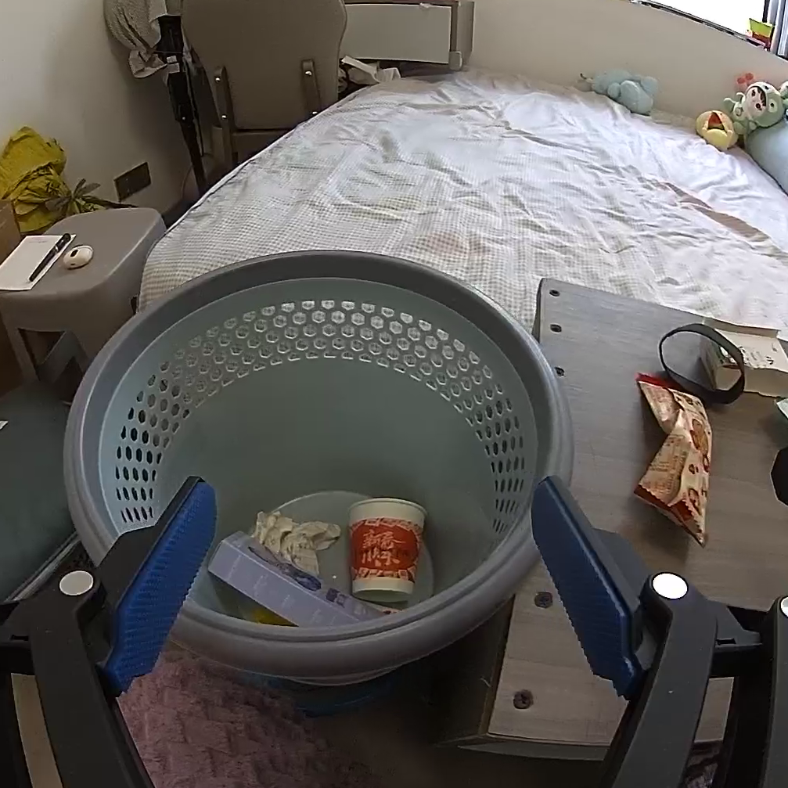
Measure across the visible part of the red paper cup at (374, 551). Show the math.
Actual span ≈ 6.1 cm
Edges: (349, 549), (420, 555)
Span in the image = √((420 - 349)² + (555 - 549)²) = 71 px
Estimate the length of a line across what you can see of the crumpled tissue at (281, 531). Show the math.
Actual span ≈ 6.8 cm
Edges: (255, 521), (324, 549)
Span in the image = √((324 - 255)² + (549 - 521)²) = 74 px
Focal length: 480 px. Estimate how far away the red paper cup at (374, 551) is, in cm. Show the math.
Distance from the camera = focal length · actual span / span in the image = 480 · 6.1 / 71 = 41.2 cm
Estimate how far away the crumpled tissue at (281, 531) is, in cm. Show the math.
Distance from the camera = focal length · actual span / span in the image = 480 · 6.8 / 74 = 44.1 cm
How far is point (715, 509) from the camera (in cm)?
21.0
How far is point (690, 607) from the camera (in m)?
0.062
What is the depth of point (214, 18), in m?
0.978
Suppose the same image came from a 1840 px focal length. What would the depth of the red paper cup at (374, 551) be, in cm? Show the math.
Distance from the camera = focal length · actual span / span in the image = 1840 · 6.1 / 71 = 158.1 cm
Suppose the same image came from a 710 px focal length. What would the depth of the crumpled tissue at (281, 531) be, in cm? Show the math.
Distance from the camera = focal length · actual span / span in the image = 710 · 6.8 / 74 = 65.2 cm
